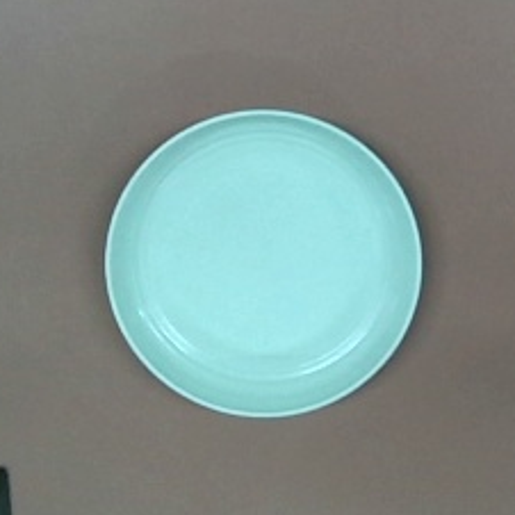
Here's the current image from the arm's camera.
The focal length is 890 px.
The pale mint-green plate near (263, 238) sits 22.5 inches from the camera.
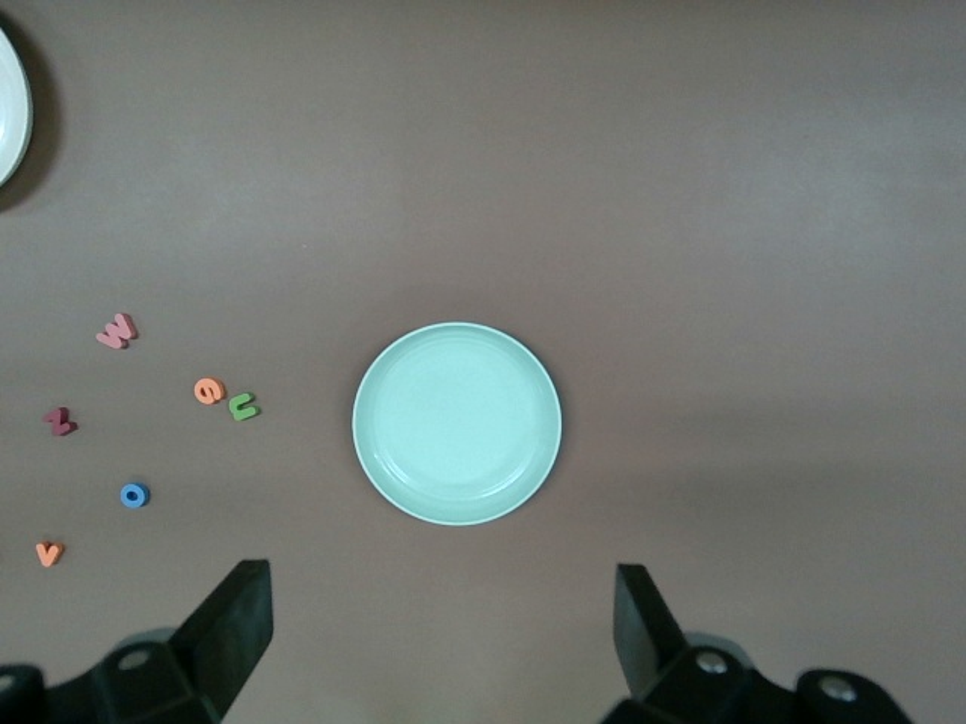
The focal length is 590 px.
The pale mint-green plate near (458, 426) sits 22.6 inches from the camera.
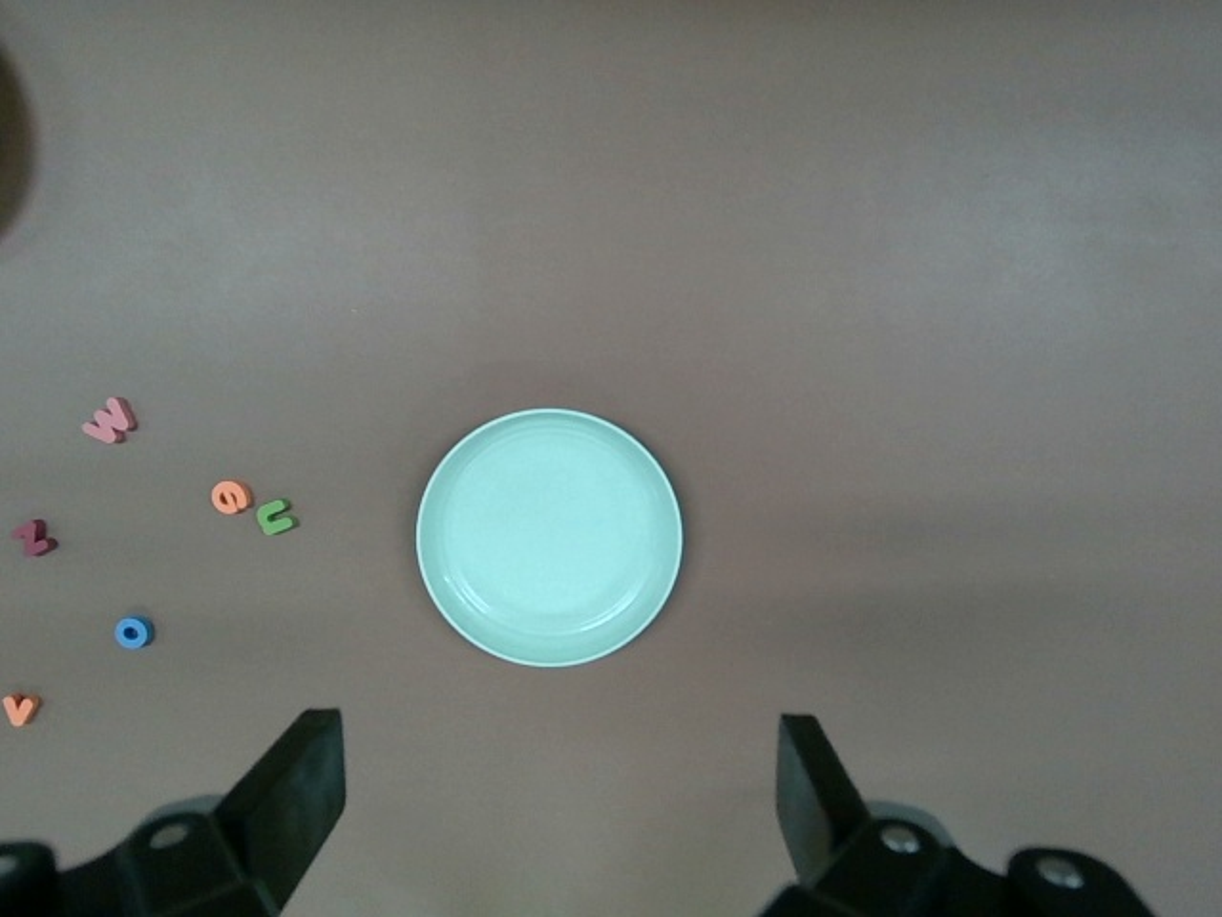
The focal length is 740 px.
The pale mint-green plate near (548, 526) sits 22.5 inches from the camera.
